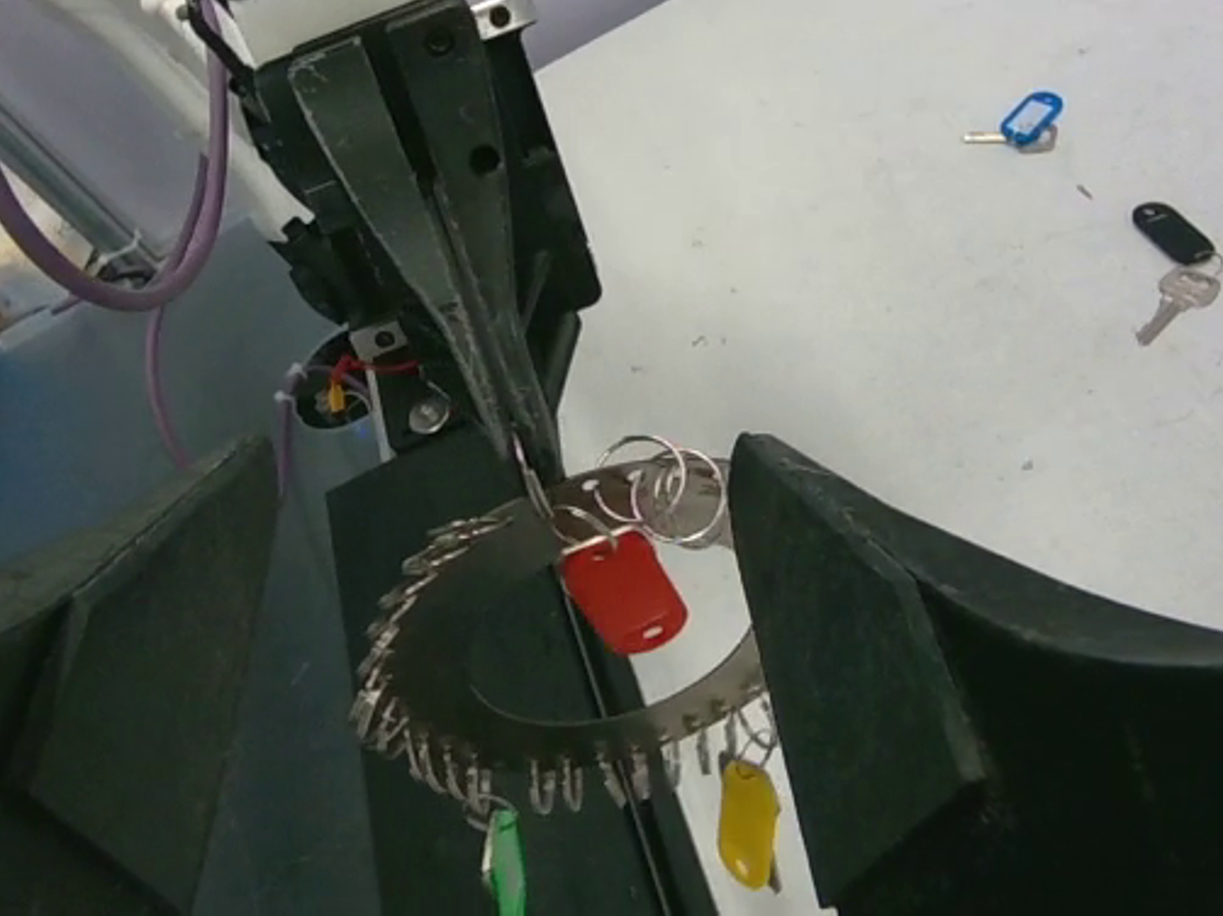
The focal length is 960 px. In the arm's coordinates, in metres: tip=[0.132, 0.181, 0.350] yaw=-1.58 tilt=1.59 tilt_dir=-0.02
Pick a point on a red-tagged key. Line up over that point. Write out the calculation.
Red-tagged key: at (620, 588)
Where the gripper would land: (853, 895)
Offset right in the picture ≈ -0.011 m
Offset up in the picture ≈ 0.021 m
Picture right, in the arm's axes = (cos(yaw), sin(yaw)) = (cos(-1.58), sin(-1.58)) = (-0.009, -1.000)
Picture up, in the arm's axes = (-sin(yaw), cos(yaw)) = (1.000, -0.009)
Move = offset right * picture right + offset up * picture up = -0.011 * (-0.009, -1.000) + 0.021 * (1.000, -0.009) = (0.021, 0.011) m
Target = tip + move = (0.132, 0.181) + (0.021, 0.011) = (0.153, 0.192) m
Length of the move = sqrt(0.021^2 + 0.011^2) = 0.024 m
Lined up before the move (within 0.02 m)? 0.024 >= 0.02, so no
